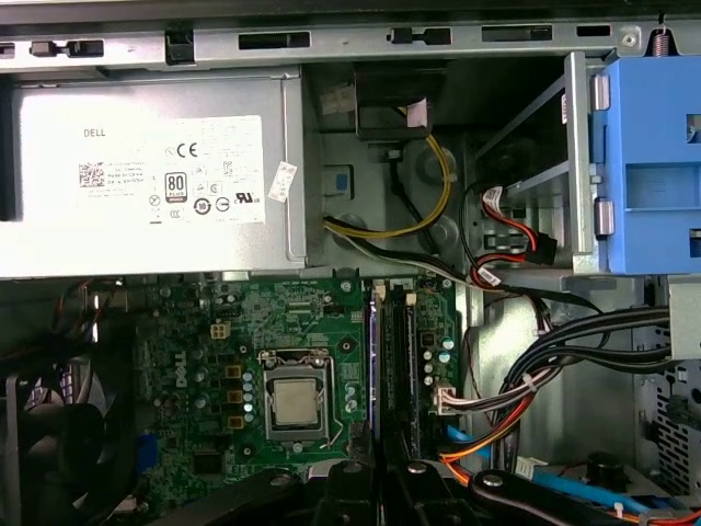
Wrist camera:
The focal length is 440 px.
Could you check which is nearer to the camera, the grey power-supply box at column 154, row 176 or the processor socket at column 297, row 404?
The grey power-supply box.
